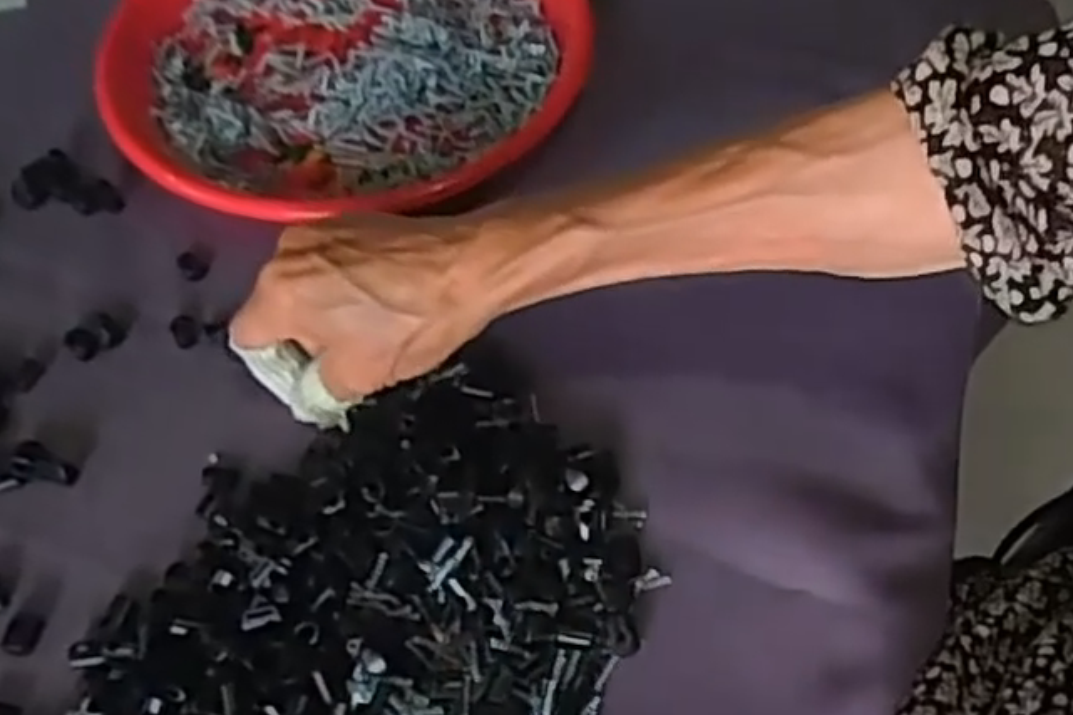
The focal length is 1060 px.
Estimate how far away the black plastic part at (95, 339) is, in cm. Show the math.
Endpoints: (72, 354), (118, 318)
Actual size: about 2.6 cm
Size in pixels = sqrt((118 - 72)^2 + (354 - 318)^2) = 58 px
Distance from the camera = focal length * actual size / size in pixels = 1060 * 2.6 / 58 = 47.5 cm
